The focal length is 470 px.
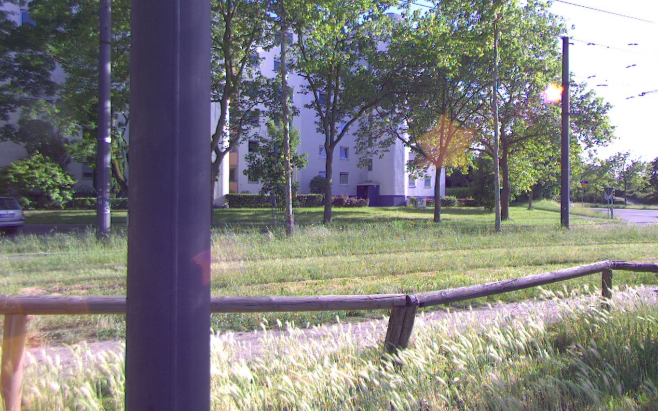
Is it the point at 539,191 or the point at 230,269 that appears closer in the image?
the point at 230,269

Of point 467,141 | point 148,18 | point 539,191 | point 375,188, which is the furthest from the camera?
point 539,191

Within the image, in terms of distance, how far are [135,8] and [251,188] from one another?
151 ft

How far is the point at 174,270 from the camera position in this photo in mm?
8047

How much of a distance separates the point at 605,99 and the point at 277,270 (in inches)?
1202

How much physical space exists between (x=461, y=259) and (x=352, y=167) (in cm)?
4399

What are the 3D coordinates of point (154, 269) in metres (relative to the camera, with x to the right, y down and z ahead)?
(-2.75, 0.97, 7.75)

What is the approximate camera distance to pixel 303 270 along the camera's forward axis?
847 cm

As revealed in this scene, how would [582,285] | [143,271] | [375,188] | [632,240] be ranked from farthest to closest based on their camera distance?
[375,188], [632,240], [143,271], [582,285]

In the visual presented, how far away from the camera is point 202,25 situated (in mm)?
1996

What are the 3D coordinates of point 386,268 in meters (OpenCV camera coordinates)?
(1.10, 1.15, 8.93)

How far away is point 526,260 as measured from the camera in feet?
33.6

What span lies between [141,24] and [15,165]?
37.6 meters

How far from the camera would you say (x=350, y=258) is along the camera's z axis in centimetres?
978

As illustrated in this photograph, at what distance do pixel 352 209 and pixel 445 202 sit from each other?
20.8 m

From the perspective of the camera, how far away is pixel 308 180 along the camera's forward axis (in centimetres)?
4844

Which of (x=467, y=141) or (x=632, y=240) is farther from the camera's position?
(x=467, y=141)

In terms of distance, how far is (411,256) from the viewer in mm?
9763

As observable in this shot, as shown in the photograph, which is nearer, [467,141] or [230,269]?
[230,269]

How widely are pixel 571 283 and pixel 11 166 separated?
3610 cm

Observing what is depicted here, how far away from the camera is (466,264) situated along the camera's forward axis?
29.8 ft

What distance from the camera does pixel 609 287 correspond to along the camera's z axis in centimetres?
730

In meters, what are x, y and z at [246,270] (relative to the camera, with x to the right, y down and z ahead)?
(-1.39, 1.06, 8.20)
